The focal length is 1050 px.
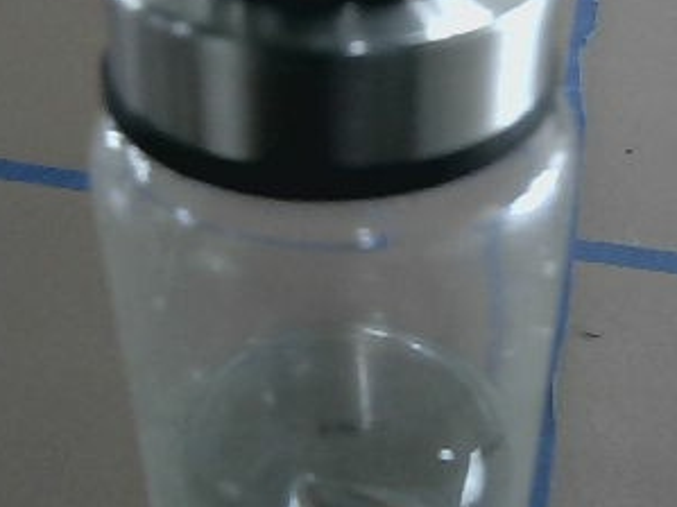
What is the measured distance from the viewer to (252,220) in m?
0.122

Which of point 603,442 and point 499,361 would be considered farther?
point 603,442

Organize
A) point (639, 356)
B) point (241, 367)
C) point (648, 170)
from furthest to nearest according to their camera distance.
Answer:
point (648, 170) → point (639, 356) → point (241, 367)

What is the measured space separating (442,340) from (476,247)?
13mm

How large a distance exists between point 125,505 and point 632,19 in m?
0.301

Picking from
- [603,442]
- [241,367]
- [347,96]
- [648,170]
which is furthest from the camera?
[648,170]

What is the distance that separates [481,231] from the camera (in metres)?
0.134

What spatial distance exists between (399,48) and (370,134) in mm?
10

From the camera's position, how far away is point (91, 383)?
28.8cm

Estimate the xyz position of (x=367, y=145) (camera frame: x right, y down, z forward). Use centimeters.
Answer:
(0.3, -1.2, 11.4)

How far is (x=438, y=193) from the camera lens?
12.3 cm

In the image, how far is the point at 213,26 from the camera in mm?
109

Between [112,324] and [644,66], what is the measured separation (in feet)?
0.771

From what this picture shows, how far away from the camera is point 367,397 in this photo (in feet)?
0.450

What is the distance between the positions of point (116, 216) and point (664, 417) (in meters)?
0.191

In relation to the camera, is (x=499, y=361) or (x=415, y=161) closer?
(x=415, y=161)

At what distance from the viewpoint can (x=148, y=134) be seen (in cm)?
12.1

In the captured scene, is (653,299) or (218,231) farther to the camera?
(653,299)

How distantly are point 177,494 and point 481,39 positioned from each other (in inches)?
3.29

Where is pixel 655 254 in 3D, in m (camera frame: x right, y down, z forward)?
(0.100, 0.000, 0.326)

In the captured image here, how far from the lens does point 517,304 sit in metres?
0.155

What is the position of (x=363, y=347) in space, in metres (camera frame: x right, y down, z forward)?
(0.003, 0.012, 0.133)

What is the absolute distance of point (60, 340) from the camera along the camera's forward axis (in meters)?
0.301
